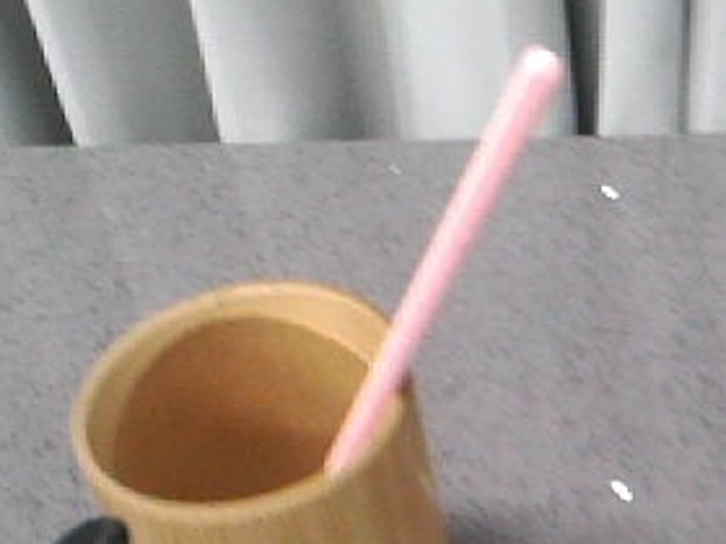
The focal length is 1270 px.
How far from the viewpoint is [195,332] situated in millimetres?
332

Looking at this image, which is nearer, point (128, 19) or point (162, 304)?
point (162, 304)

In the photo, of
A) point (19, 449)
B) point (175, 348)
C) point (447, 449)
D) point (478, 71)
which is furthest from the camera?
point (478, 71)

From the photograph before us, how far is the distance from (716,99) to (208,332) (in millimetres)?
346

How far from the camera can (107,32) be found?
2.193ft

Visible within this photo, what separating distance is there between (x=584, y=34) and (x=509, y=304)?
0.567 ft

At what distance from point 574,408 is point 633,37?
0.20m

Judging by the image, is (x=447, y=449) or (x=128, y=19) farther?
(x=128, y=19)

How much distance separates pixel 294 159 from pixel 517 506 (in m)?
0.27

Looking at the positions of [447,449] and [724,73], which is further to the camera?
[724,73]

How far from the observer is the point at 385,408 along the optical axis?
0.29 m

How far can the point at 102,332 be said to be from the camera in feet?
1.81

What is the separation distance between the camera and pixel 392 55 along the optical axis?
649 millimetres

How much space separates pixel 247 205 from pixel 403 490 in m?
0.34

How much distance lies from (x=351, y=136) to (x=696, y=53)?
0.19 meters

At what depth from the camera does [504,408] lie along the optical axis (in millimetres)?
472

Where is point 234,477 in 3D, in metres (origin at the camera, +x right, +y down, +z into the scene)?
(-0.034, 0.055, 0.349)

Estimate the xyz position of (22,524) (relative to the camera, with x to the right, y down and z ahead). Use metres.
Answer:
(-0.119, 0.089, 0.468)

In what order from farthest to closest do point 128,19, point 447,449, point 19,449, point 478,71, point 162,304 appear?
point 128,19
point 478,71
point 162,304
point 19,449
point 447,449

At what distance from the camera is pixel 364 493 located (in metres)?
0.28

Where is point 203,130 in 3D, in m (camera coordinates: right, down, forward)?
(-0.087, -0.078, 0.709)

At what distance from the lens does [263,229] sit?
23.46 inches

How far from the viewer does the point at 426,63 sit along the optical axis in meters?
0.63
